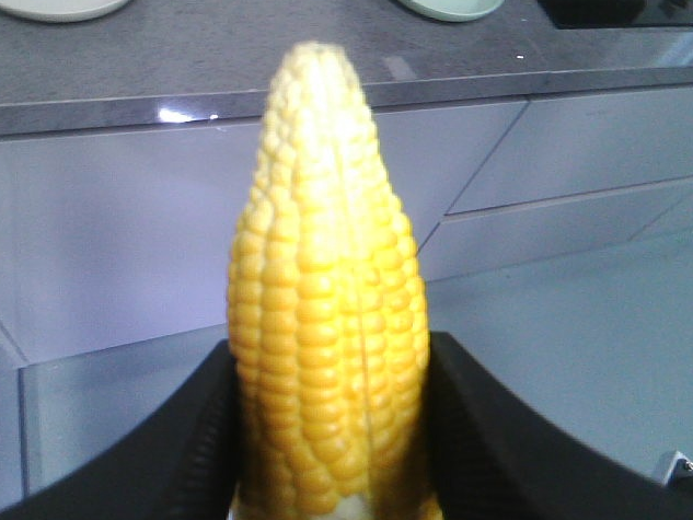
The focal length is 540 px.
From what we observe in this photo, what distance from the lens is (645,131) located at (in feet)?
3.33

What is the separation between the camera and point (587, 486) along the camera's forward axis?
67 millimetres

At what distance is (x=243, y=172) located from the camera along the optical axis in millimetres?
714

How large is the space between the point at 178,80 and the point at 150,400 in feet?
2.59

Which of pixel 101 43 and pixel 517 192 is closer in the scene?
pixel 101 43

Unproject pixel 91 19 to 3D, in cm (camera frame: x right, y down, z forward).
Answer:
(-27.4, -25.9, 56.9)

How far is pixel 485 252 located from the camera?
1341mm

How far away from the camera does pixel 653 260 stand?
182.9 centimetres

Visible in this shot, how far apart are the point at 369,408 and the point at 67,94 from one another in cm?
54.4

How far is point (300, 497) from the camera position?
97 mm

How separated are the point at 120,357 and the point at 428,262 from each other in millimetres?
694

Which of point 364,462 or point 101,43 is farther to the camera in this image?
point 101,43

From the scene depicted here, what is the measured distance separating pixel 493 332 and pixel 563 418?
10.81 inches

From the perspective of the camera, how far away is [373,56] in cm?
67.8

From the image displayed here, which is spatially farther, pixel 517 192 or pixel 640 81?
pixel 517 192

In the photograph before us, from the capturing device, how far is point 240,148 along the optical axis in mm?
679

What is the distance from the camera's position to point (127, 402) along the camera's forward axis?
1.16 meters

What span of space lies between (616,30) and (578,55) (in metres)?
0.12

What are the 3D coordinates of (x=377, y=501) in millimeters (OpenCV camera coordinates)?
(5, 43, 99)

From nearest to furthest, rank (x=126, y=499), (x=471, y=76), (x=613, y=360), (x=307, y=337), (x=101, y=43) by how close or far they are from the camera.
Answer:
(x=126, y=499), (x=307, y=337), (x=101, y=43), (x=471, y=76), (x=613, y=360)

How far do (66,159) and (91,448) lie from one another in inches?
27.84

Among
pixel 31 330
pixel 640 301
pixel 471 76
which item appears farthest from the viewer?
pixel 640 301

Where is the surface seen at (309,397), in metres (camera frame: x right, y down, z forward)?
(-0.006, 0.023, 0.090)
